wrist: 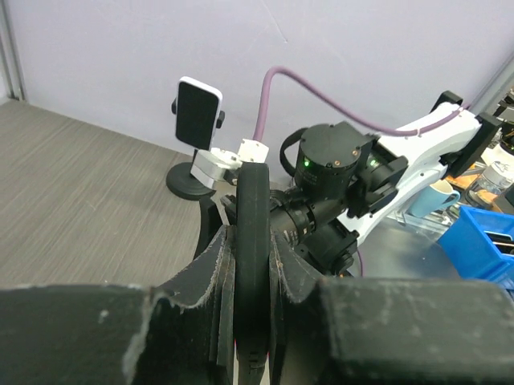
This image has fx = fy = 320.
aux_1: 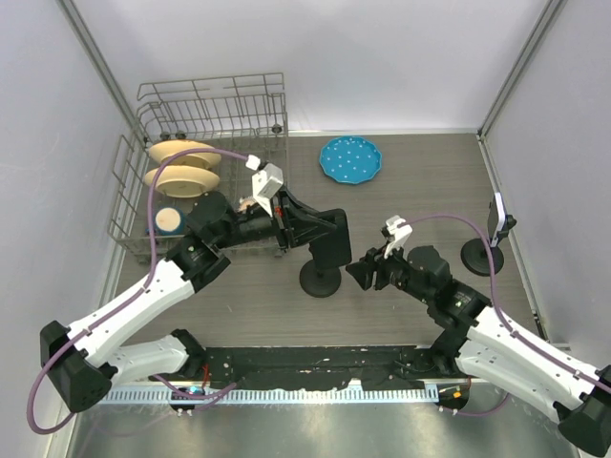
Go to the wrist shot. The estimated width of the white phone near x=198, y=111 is 8.4cm.
